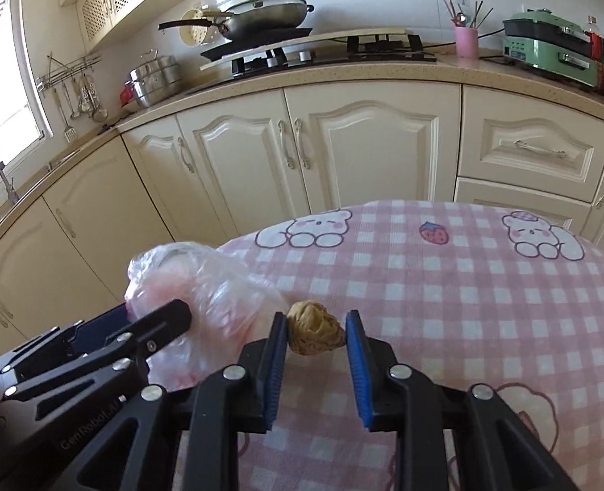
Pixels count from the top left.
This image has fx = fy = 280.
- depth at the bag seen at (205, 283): 142mm
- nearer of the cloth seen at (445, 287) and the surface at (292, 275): The cloth seen at (445, 287)
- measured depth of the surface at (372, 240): 201mm
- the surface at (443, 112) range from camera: 476mm
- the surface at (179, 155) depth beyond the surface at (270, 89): 288mm
